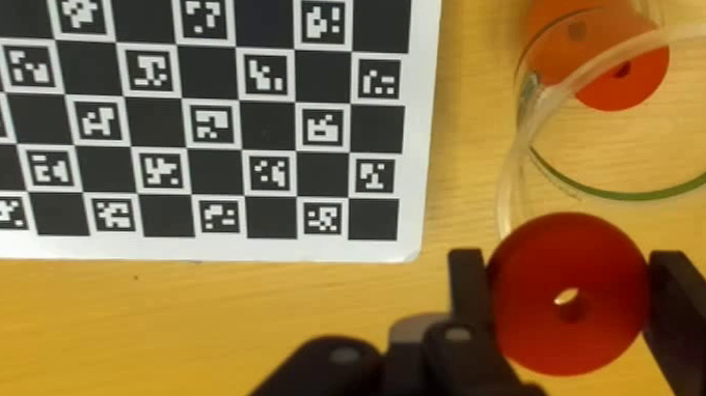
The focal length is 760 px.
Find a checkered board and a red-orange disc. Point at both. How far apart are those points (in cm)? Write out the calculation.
Checkered board: at (102, 7), depth ≈ 25.4 cm
Red-orange disc: at (568, 261), depth ≈ 16.2 cm
Offset across the image ≈ 15.9 cm
Depth offset = 25.4 - 16.2 = 9.2 cm
Distance = √(offset across the image² + depth offset²) = √(15.9² + 9.2²) = 18.4 cm
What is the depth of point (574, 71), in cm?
23.8
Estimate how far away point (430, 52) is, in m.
0.271
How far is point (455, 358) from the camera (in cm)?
11.9
